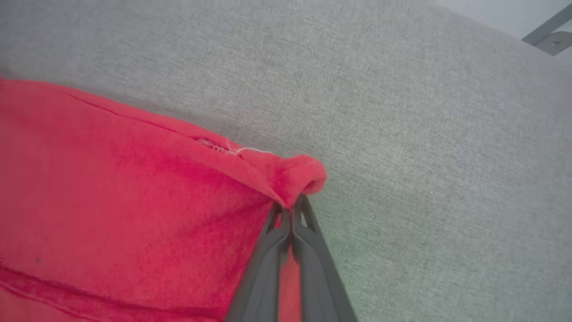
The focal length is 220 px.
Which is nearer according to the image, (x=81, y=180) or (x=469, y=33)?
(x=81, y=180)

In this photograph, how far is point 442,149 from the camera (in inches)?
6.31

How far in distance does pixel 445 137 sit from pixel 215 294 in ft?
0.61

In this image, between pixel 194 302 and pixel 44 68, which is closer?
pixel 194 302

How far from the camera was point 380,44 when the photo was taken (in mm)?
178

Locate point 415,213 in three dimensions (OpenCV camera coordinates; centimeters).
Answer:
(8.8, 3.7, 14.9)

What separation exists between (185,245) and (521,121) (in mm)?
267

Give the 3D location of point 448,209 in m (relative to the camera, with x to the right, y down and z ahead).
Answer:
(0.114, 0.035, 0.151)

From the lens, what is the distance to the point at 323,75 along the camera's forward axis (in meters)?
0.17

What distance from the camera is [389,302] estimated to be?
0.454ft

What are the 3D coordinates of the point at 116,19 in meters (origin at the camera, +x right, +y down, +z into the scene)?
(-0.136, -0.112, 0.170)

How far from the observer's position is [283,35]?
17.3cm

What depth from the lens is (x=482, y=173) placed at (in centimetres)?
15.9

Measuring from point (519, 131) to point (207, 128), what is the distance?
0.24 metres

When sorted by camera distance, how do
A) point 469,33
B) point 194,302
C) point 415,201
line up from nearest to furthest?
point 194,302
point 415,201
point 469,33

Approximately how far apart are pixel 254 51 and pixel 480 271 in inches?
8.85

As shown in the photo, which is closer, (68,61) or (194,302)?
(194,302)

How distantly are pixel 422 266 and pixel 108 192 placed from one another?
0.660 ft

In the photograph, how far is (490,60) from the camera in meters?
0.18

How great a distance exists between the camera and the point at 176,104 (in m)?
0.16

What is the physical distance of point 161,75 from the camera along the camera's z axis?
16.0cm

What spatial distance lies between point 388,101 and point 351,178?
66 mm

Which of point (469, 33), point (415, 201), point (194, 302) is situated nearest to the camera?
point (194, 302)
